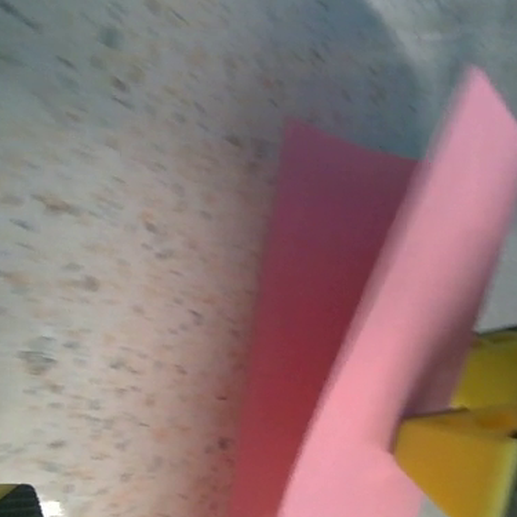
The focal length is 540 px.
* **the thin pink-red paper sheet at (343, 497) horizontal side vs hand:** right
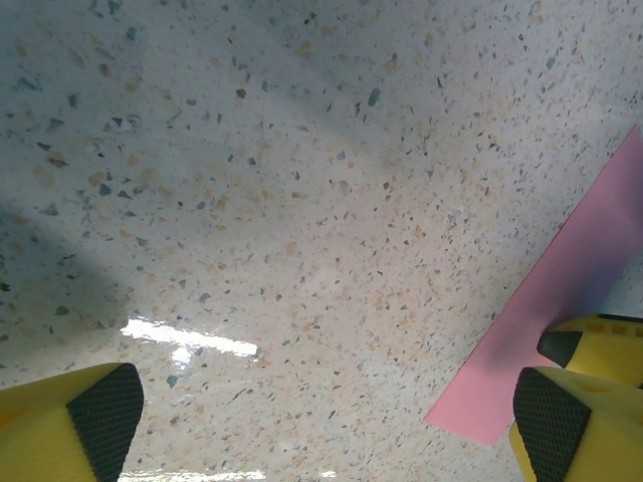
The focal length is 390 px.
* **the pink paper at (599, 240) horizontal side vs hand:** right
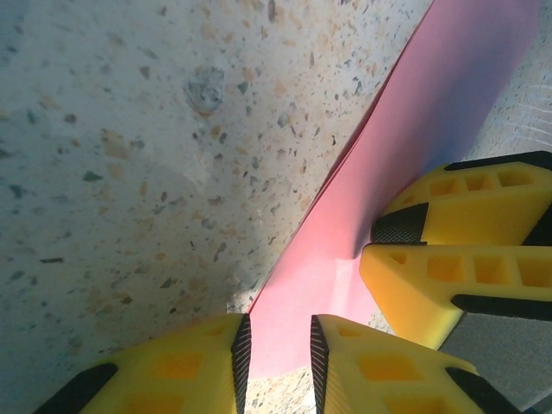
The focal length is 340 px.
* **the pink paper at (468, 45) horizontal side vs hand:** right
